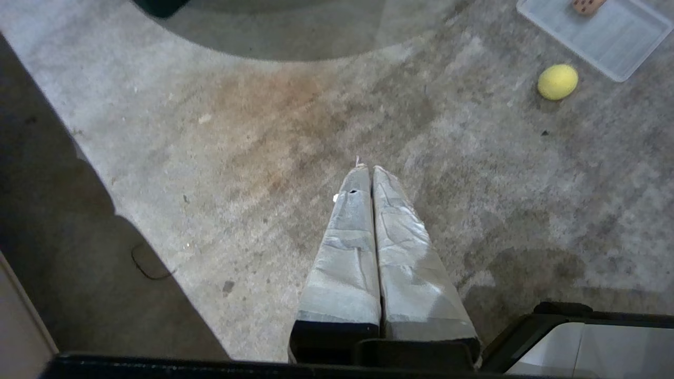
- What's the camera's distance to the spot at pixel (x=479, y=75)? No need to be exact.
- Roughly 70 cm.
- Is the spot at pixel (x=414, y=30) less than 180 cm away from where the picture was taken?
- Yes.
- In this image, is the spot at pixel (x=257, y=269) over 30 cm away from the camera?
- Yes.
